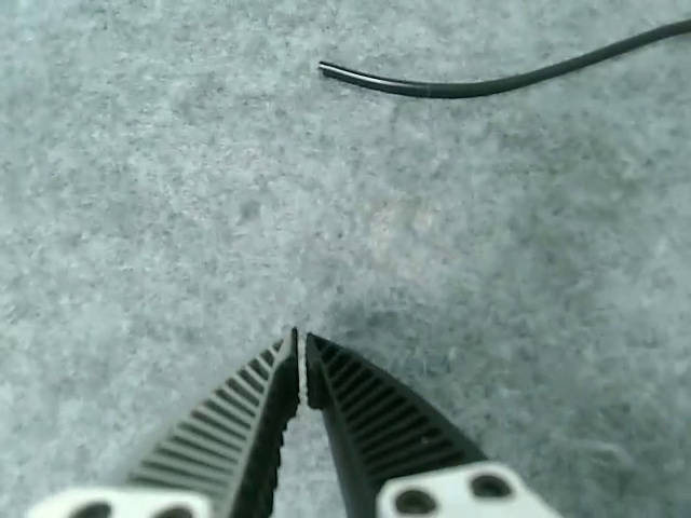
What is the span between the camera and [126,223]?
158 mm

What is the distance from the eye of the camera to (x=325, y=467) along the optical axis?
0.477ft

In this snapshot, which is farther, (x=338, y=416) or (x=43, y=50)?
(x=43, y=50)

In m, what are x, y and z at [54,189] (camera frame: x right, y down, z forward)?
(-0.095, -0.023, 0.161)

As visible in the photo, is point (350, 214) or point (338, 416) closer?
point (338, 416)

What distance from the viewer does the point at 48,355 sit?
5.99 inches

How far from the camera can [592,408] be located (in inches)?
5.81

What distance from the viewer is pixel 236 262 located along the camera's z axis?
156mm

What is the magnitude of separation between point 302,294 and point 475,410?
6.4cm

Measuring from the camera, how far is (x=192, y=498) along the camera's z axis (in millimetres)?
71

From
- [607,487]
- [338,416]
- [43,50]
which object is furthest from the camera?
[43,50]

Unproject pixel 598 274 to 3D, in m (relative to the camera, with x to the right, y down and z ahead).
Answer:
(0.080, 0.005, 0.153)

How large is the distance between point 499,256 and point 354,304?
0.048 metres

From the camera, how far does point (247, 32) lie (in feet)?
0.553

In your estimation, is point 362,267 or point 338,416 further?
point 362,267

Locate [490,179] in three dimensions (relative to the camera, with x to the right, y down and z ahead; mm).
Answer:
(48, -26, 158)

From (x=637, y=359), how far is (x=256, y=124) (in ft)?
0.464

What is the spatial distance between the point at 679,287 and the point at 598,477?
0.063 metres

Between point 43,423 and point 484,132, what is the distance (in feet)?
0.545

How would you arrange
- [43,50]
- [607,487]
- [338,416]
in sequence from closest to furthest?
1. [338,416]
2. [607,487]
3. [43,50]

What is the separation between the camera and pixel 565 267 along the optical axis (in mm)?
154

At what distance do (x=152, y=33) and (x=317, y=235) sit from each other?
0.092 metres

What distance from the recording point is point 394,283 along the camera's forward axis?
0.154 m
